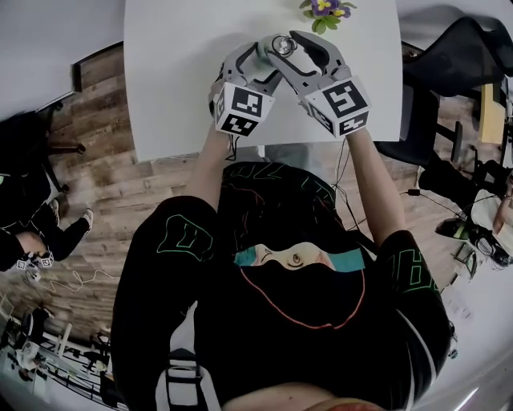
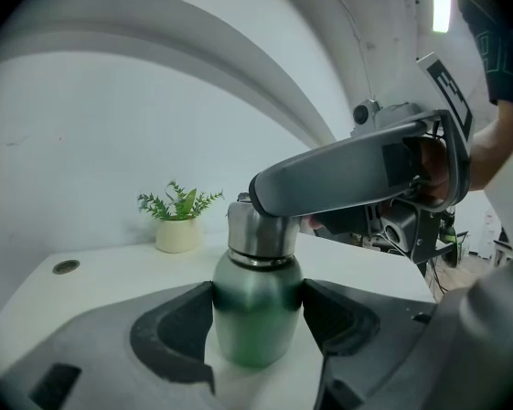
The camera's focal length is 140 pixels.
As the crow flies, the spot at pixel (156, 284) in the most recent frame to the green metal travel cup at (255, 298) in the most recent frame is 20.7 centimeters.
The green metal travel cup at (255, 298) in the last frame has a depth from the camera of 6.3 centimeters.
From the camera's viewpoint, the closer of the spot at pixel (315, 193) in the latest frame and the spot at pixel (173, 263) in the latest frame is the spot at pixel (315, 193) in the latest frame.
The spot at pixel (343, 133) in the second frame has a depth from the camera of 140.3 centimeters.
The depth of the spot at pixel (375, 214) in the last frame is 10.8 centimeters.
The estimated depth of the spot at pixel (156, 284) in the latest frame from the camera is 17.2 centimeters.
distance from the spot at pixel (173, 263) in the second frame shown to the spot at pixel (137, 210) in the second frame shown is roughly 19.7 centimeters
